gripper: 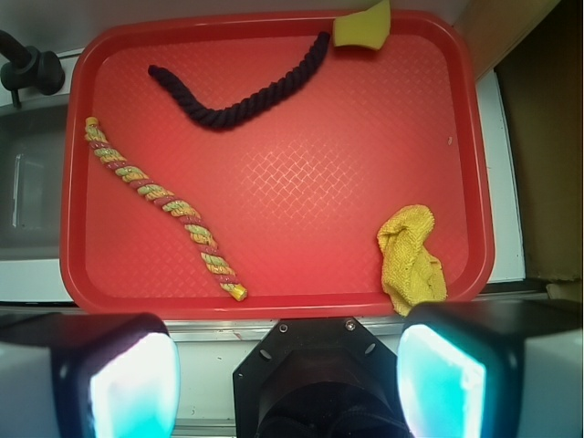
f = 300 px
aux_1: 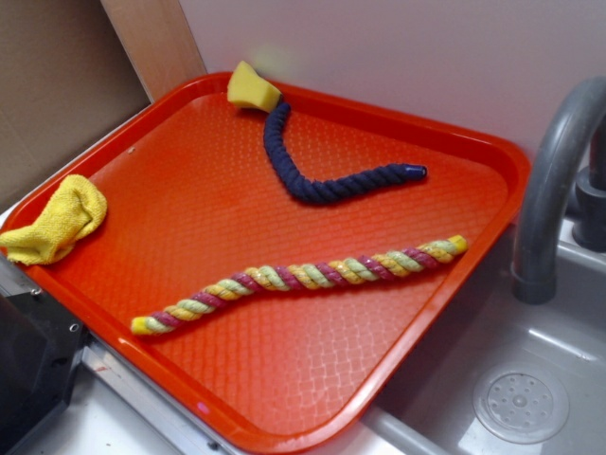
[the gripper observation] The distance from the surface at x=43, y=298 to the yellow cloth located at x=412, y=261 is 0.402 m.
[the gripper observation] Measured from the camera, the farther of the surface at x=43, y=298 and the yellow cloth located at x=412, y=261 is the surface at x=43, y=298.
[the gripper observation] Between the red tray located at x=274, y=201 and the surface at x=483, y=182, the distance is 0.215 m.
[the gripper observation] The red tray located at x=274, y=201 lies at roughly 0.312 m from the camera.
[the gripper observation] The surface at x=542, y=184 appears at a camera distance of 0.283 m.
